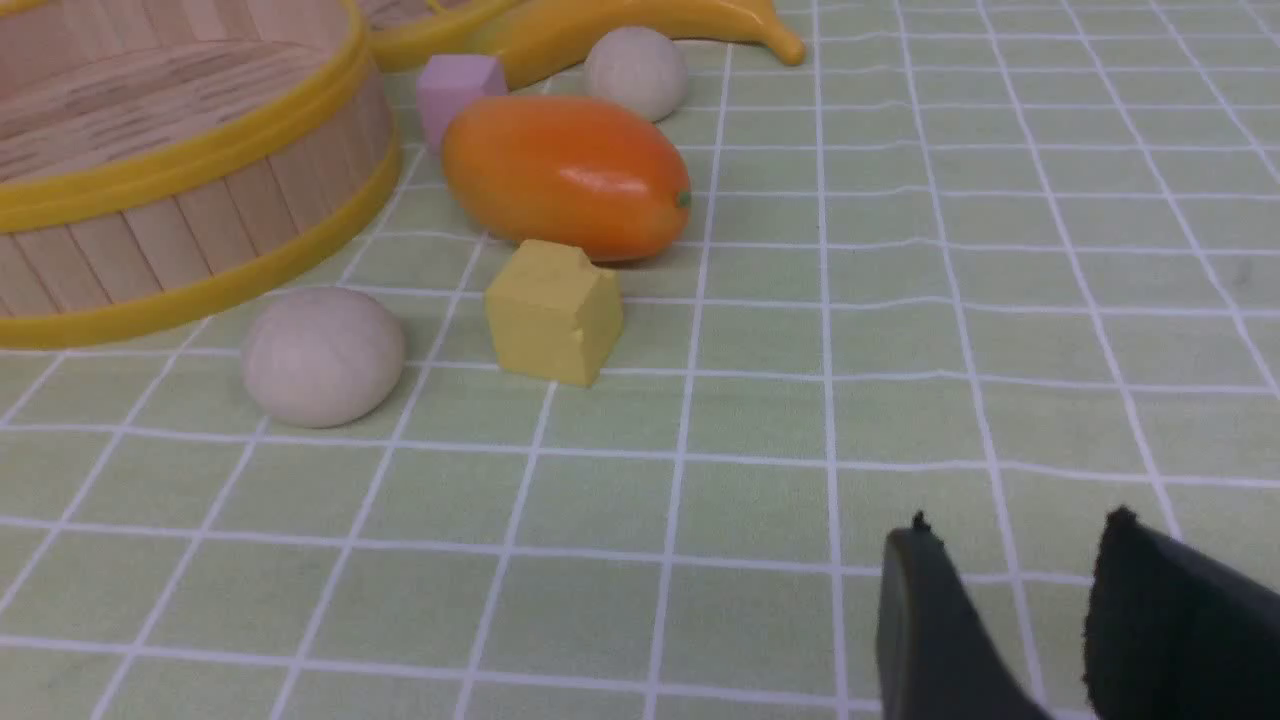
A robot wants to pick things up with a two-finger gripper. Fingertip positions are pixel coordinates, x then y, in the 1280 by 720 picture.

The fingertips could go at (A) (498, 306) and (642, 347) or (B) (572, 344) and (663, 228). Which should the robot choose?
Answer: A

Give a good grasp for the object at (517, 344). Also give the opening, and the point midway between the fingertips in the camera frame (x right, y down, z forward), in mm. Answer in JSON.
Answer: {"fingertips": [[460, 315], [670, 352]], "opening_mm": 83, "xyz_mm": [-35, -16, 328]}

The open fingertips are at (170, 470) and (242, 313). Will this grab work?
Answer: No

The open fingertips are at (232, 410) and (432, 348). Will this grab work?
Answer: Yes

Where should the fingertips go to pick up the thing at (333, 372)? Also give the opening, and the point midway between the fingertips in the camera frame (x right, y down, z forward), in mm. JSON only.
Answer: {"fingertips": [[223, 420], [438, 339]], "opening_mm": 76, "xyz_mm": [-113, 1, 318]}

